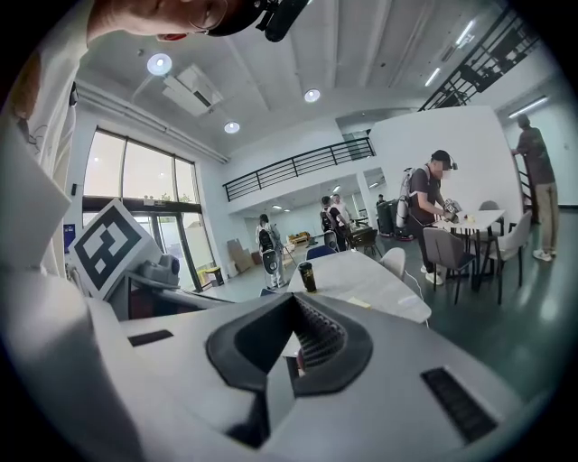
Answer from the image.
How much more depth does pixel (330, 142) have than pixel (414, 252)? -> by 2.12 meters
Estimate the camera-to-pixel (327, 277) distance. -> Roughly 0.95 meters from the viewpoint.
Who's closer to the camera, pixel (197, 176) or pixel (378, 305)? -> Pixel (378, 305) is closer.
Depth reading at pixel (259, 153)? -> The camera is 4.67 meters from pixel (259, 153).
